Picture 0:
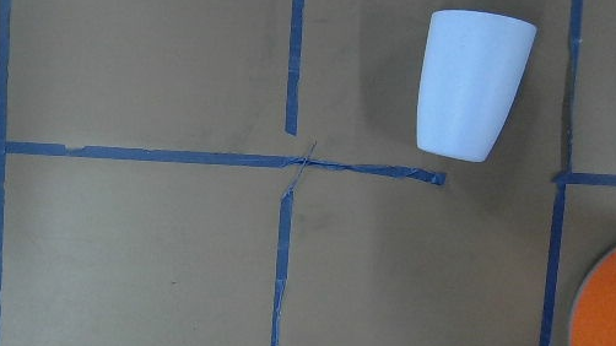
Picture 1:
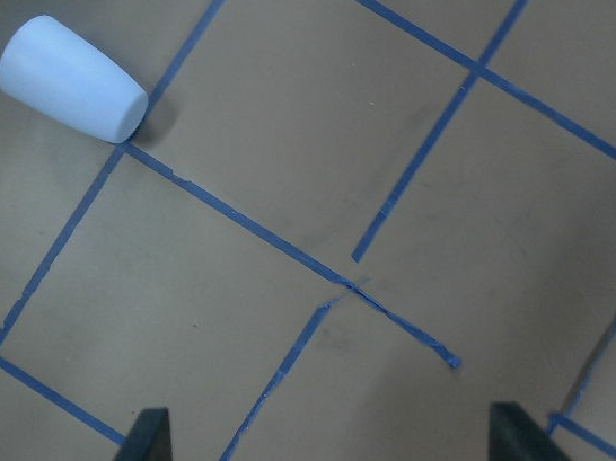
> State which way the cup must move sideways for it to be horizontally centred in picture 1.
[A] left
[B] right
[B]
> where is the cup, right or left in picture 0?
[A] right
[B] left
[A]
